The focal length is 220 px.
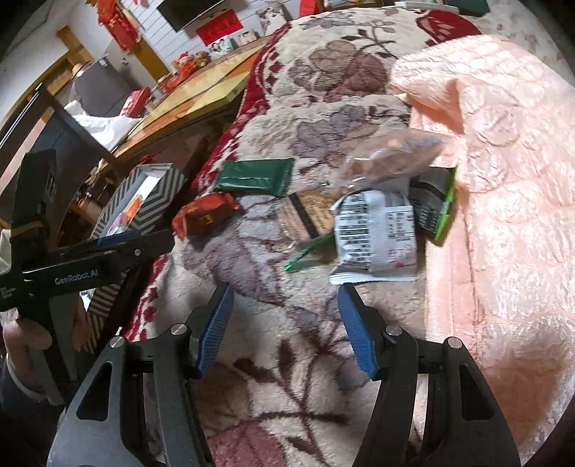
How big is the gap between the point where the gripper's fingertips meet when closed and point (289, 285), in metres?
0.027

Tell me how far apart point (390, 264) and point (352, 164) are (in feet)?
0.229

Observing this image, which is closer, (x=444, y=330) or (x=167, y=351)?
(x=167, y=351)

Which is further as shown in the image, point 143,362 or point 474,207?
point 474,207

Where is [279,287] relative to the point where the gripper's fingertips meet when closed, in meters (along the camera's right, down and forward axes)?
(-0.005, 0.002, 0.030)

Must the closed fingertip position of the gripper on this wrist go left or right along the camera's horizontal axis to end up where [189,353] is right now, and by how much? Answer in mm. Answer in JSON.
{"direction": "left", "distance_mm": 36}

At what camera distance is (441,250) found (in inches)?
4.82

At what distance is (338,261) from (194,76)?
5.743 ft

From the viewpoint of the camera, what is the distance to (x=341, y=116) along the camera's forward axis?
25.3 centimetres

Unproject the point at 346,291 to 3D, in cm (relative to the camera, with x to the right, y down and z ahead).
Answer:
(3.1, 2.9, 10.7)

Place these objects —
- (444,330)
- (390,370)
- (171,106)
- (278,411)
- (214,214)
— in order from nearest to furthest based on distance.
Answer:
(390,370)
(444,330)
(278,411)
(214,214)
(171,106)

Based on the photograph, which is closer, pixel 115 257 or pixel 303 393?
pixel 115 257

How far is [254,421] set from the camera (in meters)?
0.122

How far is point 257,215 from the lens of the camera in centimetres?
21.6

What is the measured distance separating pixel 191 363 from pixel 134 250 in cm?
10.5

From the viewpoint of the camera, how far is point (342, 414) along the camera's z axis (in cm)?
10.9

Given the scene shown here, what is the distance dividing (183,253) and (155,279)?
0.073 metres

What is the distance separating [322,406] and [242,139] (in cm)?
34.6

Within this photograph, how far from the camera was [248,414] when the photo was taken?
0.414 feet

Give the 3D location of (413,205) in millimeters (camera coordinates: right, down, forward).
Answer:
(89, -21, 134)

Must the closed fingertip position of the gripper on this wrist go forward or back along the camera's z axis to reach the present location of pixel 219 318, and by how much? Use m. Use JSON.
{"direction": "back", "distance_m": 0.038}

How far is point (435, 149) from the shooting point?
0.359ft

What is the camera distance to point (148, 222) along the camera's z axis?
0.865 feet

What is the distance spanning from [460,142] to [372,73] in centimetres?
21.7

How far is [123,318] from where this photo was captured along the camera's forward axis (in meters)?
0.249

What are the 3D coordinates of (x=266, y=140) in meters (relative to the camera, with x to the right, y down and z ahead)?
(-0.025, -0.127, 0.281)

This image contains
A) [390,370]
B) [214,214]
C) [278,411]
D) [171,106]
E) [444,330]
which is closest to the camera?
[390,370]
